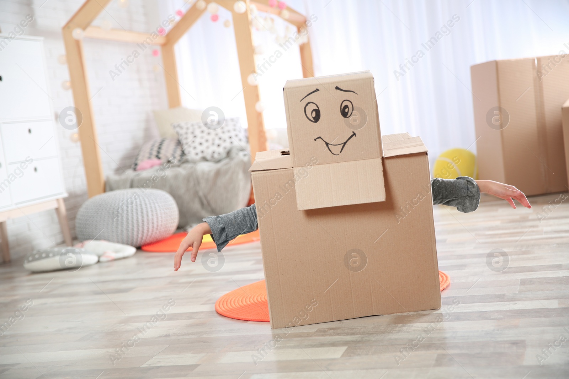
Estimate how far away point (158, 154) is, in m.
3.799
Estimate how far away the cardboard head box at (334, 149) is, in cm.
134.2
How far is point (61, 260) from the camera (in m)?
2.646
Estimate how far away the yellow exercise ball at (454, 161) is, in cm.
343.4
